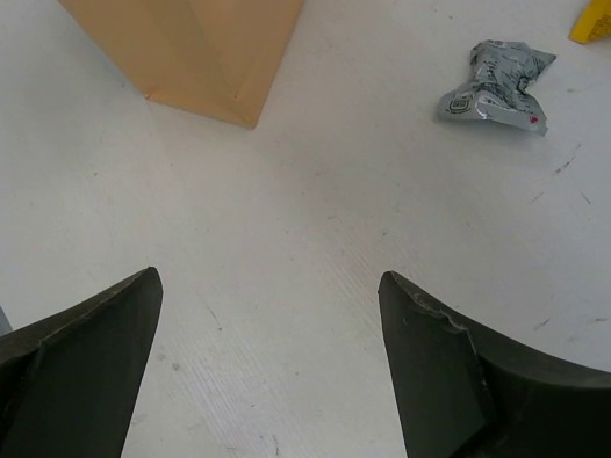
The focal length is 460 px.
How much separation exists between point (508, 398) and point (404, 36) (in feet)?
1.355

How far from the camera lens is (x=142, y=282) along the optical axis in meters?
0.132

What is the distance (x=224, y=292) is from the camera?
38.3 cm

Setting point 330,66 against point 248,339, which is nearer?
point 248,339

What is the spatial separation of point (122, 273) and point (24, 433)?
34.0 cm

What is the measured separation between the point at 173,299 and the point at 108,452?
287 millimetres

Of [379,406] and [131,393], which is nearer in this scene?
[131,393]

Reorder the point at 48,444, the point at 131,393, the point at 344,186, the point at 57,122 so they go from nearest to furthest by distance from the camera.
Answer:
the point at 48,444 < the point at 131,393 < the point at 344,186 < the point at 57,122

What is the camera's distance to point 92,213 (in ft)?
1.326

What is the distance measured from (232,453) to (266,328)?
10.2cm

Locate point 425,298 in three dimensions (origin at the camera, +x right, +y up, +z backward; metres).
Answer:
(0.031, -0.018, -0.120)

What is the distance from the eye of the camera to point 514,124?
367 mm

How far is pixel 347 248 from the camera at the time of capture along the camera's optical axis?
0.385 m

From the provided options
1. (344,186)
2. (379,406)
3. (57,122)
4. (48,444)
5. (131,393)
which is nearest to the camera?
(48,444)

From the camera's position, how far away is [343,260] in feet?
1.257

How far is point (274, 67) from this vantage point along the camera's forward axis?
40.9 cm

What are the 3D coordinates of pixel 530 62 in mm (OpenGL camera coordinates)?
(188, 140, -386)

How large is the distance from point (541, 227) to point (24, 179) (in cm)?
46.2

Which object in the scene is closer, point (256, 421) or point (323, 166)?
point (256, 421)

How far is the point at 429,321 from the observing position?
0.101m

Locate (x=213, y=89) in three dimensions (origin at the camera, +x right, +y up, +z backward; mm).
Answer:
(-73, 110, -356)

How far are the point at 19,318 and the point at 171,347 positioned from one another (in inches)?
5.60

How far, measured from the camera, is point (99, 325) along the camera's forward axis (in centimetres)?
10.0
